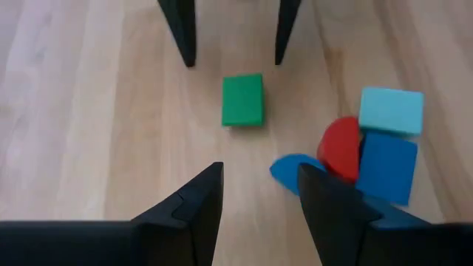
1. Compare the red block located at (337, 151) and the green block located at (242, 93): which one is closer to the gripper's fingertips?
The red block.
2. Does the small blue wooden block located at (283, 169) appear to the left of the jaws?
No.
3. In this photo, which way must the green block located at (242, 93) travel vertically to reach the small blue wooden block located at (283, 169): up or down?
Down.
